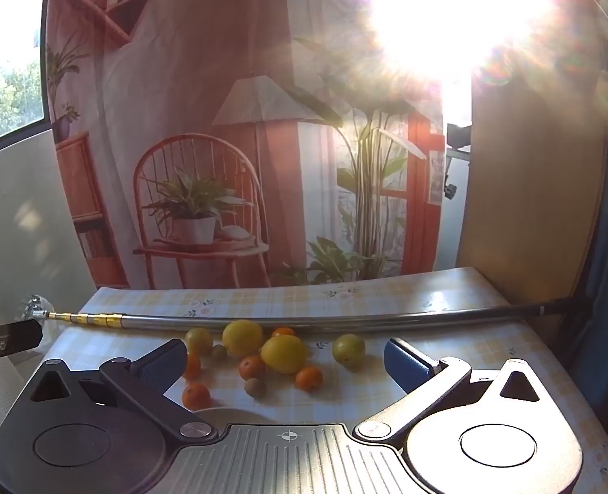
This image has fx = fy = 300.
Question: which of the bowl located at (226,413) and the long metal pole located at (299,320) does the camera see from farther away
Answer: The long metal pole.

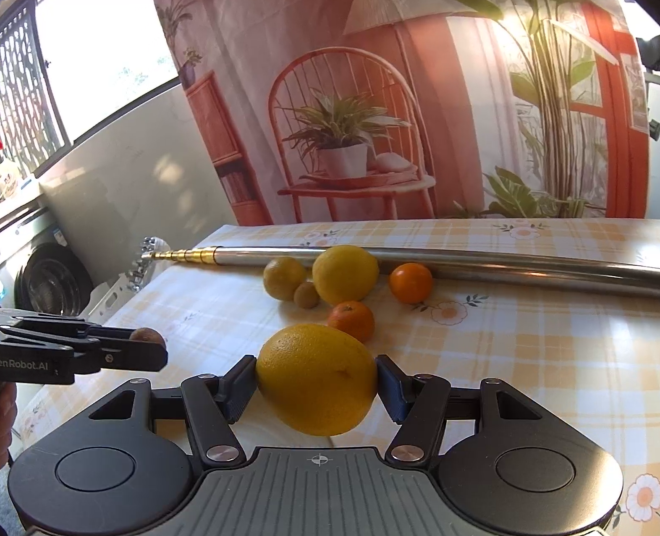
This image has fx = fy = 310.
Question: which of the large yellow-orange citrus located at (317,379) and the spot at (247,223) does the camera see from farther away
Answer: The spot at (247,223).

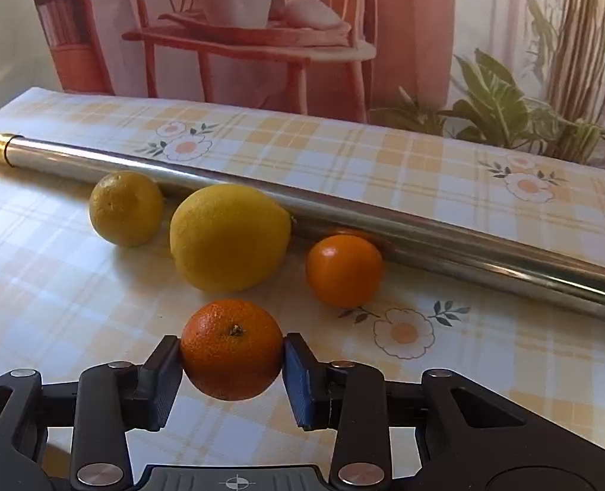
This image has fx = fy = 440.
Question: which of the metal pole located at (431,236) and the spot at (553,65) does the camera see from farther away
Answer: The spot at (553,65).

